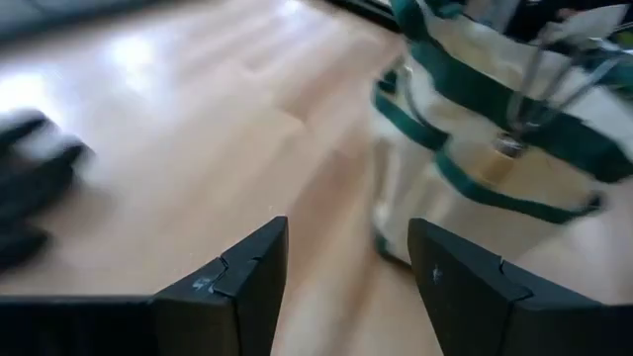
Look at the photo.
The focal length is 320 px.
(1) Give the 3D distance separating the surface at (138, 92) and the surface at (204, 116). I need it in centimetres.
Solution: 7.7 centimetres
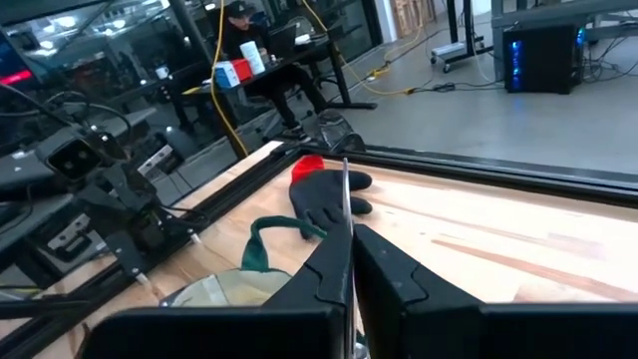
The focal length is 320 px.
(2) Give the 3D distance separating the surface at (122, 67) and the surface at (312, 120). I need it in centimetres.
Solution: 210.0 centimetres
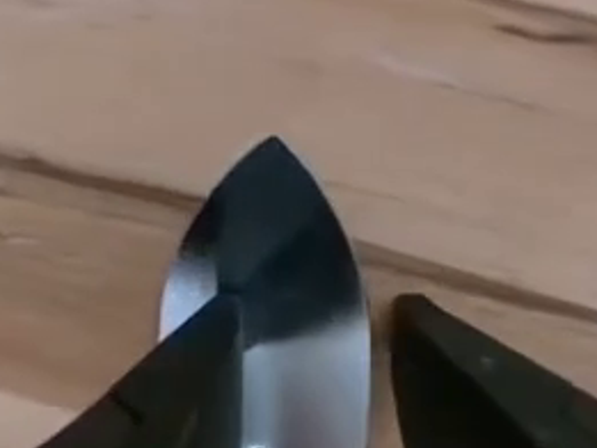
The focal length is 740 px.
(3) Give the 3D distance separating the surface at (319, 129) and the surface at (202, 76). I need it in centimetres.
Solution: 1.7 centimetres
